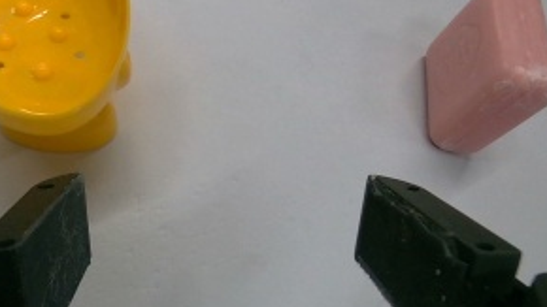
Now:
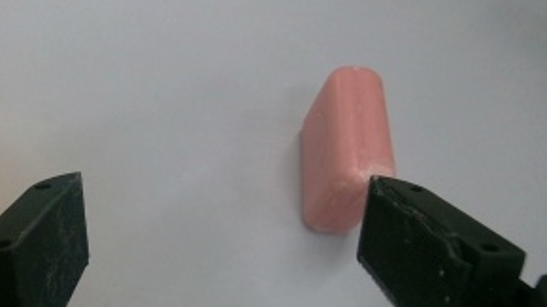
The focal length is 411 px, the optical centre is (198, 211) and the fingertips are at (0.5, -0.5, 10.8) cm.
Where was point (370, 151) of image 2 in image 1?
[535, 54]
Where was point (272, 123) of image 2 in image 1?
[396, 45]
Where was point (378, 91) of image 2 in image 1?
[537, 4]
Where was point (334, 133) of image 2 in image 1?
[492, 37]
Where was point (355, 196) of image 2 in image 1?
[515, 97]
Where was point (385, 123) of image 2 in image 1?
[546, 35]
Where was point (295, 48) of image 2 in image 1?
out of view
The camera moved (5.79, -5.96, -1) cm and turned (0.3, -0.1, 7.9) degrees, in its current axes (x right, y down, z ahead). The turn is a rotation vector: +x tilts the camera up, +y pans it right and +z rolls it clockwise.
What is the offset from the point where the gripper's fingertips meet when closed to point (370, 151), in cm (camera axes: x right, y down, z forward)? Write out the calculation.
In image 1: (535, 54)
Lens distortion: small
Corrected for the turn = (535, 54) rotated by (-0.3, 0.1, -7.9) degrees = (511, 11)
Shift in x = 511 − 370 = 141 px
Pixels from centre = 511 − 198 = 313 px
Depth = (focal length × move right − pixels from centre × move ahead) ÷ shift = (411 × 5.79 − 313 × (-1)) ÷ 141 = (2379.69 − (-313)) ÷ 141 = 2692.69 ÷ 141 = 19.1 cm
Right of the camera = (x − centre x) × depth ÷ focal length = (370 − 198) × 19.1 ÷ 411 = 8.0 cm
Down from the camera = (y − centre y) × depth ÷ focal length = (151 − 211) × 19.1 ÷ 411 = -2.8 cm
Offset = (right, down, depth) − fingertips = (8.0, -2.8, 19.1) − (0.5, -0.5, 10.8) = (7.5, -2.3, 8.3) cm
Between the fingers? no
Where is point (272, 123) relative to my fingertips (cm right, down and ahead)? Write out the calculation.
In image 1: (396, 45)
Lens distortion: small
Corrected for the turn = (396, 45) rotated by (-0.3, 0.1, -7.9) degrees = (372, 22)
Shift in y = 22 − 123 = -101 px
Pixels from centre = 22 − 211 = -189 px
Depth = (focal length × move down − pixels from centre × move ahead) ÷ shift = (411 × (-5.96) − (-189) × (-1)) ÷ (-101) = (-2449.56 − 189) ÷ (-101) = -2638.56 ÷ (-101) = 26.1 cm
Right of the camera = (x − centre x) × depth ÷ focal length = (272 − 198) × 26.1 ÷ 411 = 4.7 cm
Down from the camera = (y − centre y) × depth ÷ focal length = (123 − 211) × 26.1 ÷ 411 = -5.6 cm
Offset = (right, down, depth) − fingertips = (4.7, -5.6, 26.1) − (0.5, -0.5, 10.8) = (4.2, -5.1, 15.3) cm
Between the fingers? no
